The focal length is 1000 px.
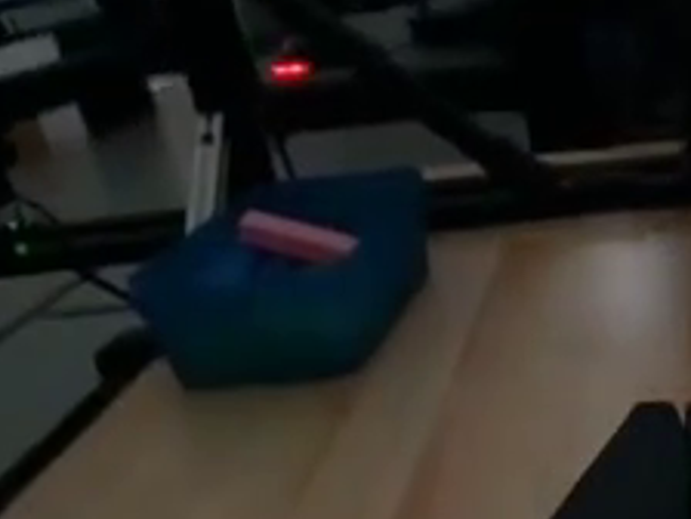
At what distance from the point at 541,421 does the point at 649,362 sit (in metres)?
0.073

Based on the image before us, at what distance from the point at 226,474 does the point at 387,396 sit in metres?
0.089

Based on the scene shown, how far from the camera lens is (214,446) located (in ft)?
1.720

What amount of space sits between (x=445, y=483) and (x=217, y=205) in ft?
1.210

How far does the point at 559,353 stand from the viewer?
0.527 metres

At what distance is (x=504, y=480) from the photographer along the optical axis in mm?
429

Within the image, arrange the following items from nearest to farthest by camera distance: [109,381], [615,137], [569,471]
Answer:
[569,471], [109,381], [615,137]

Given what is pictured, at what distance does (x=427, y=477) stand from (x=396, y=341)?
156mm

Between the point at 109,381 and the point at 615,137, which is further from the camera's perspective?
the point at 615,137

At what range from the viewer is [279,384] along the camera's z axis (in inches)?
22.63

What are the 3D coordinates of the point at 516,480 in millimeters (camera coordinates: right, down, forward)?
(73, 95, 426)

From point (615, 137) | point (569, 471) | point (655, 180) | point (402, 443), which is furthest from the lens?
point (615, 137)

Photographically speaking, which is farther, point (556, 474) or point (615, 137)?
point (615, 137)

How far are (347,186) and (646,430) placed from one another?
0.594 metres

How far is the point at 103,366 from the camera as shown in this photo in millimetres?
652

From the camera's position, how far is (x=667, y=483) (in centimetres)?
8.0

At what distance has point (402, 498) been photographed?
1.433 feet

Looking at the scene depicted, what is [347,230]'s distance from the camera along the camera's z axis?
680 mm

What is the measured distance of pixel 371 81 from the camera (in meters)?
0.739

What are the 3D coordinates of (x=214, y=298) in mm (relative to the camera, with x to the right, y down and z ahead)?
(-66, 21, 565)

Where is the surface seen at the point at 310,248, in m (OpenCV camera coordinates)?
(-0.018, -0.006, 0.608)

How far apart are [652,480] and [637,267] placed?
55.6 cm

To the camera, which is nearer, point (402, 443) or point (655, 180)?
point (402, 443)
